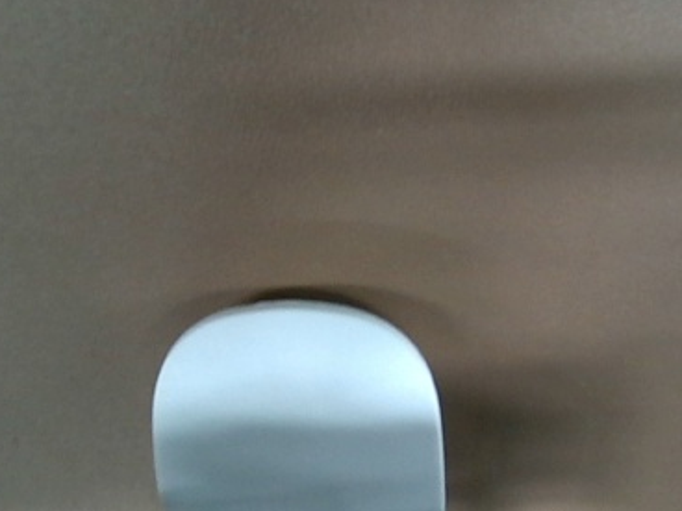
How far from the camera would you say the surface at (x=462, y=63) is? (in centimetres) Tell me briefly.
Measured from the camera, the surface at (x=462, y=63) is 12.1 cm away.
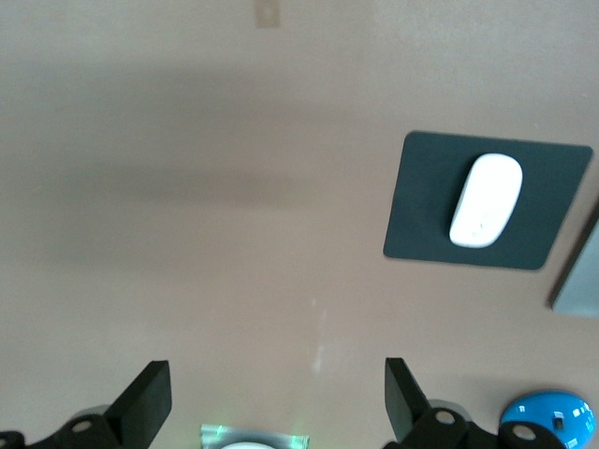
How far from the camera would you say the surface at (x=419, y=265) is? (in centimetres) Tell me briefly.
Measured from the camera, the surface at (x=419, y=265) is 47.1 cm away.
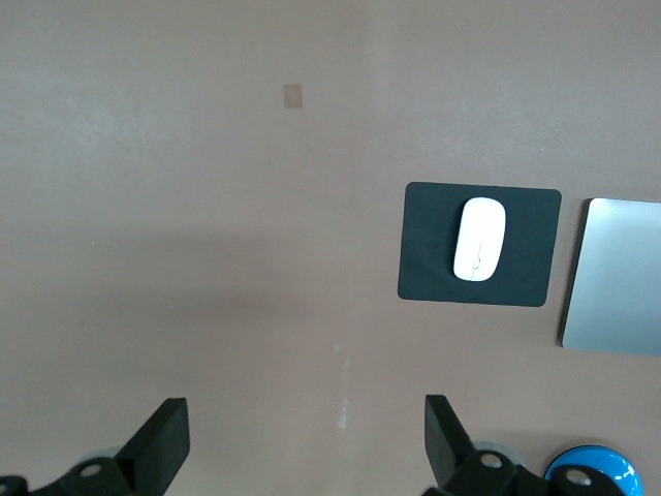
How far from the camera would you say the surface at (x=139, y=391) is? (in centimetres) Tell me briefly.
Measured from the camera, the surface at (x=139, y=391) is 60.4 cm away.
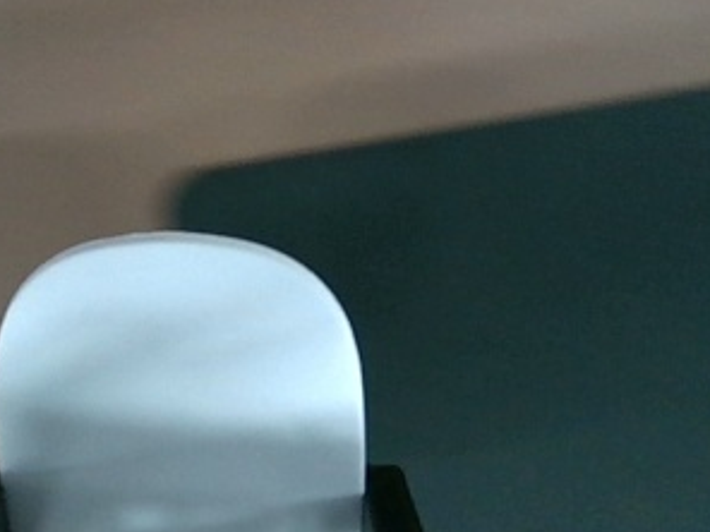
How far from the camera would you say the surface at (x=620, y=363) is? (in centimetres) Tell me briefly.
Measured from the camera, the surface at (x=620, y=363) is 25.6 cm away.
